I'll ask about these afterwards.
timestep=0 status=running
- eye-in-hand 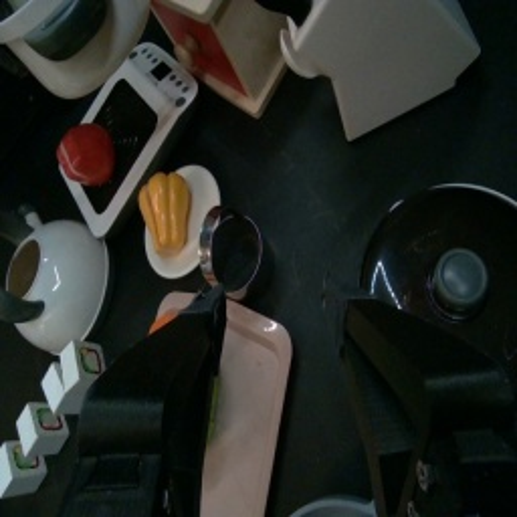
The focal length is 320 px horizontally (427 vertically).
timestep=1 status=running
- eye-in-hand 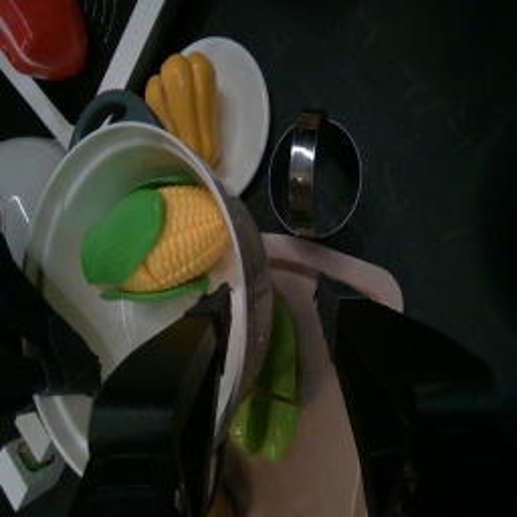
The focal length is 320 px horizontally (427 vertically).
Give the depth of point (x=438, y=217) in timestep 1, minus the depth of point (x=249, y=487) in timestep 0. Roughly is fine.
-0.05 m

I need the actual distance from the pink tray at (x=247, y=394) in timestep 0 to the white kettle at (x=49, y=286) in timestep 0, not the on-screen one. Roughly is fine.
Around 0.23 m

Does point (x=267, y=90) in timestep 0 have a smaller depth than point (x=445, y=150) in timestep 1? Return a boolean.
False

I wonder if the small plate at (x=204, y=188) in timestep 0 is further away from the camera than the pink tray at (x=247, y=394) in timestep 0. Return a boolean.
True

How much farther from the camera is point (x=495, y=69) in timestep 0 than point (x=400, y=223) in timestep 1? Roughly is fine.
0.04 m

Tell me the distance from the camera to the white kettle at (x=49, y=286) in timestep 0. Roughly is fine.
Around 0.34 m

